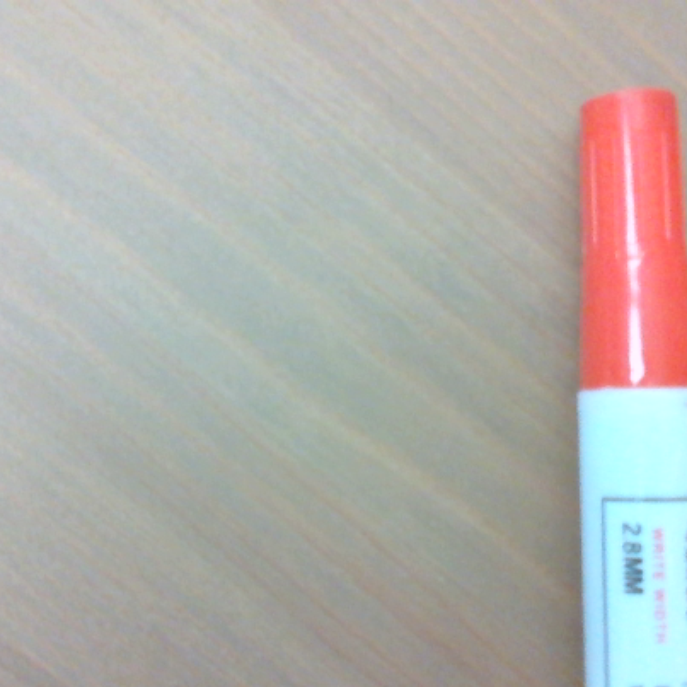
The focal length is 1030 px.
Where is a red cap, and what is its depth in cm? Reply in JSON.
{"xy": [640, 239], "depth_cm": 14.3}
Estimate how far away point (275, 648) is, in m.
0.156
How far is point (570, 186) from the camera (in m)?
0.158
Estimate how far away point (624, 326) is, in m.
0.142
